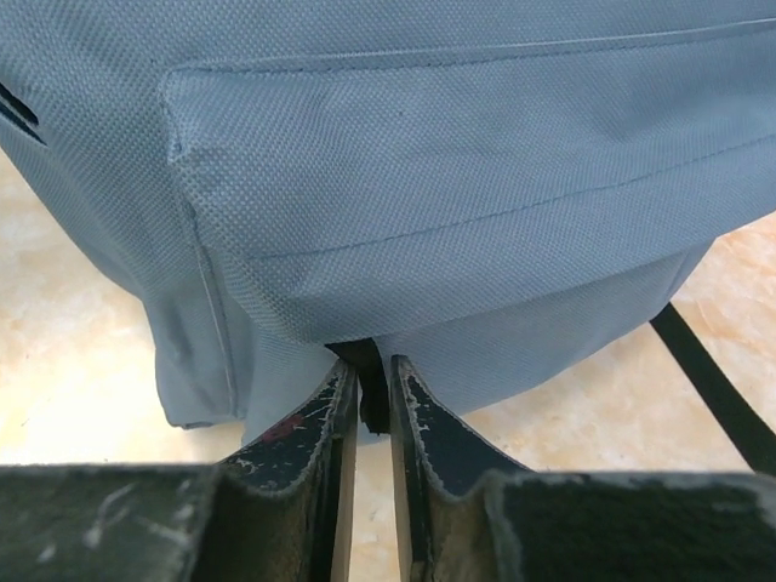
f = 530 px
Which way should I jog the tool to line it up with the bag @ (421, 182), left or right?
Right.
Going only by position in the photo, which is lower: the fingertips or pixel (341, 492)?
Pixel (341, 492).
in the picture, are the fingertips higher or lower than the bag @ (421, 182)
Lower.
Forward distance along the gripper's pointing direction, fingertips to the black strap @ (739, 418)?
78 millimeters.
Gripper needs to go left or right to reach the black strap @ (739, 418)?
Right.
